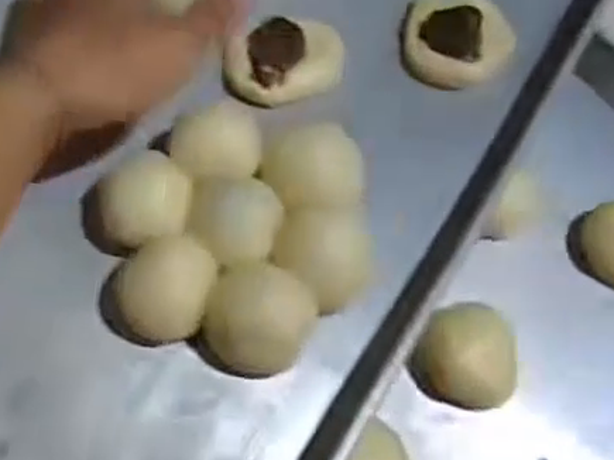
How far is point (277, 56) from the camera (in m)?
0.437
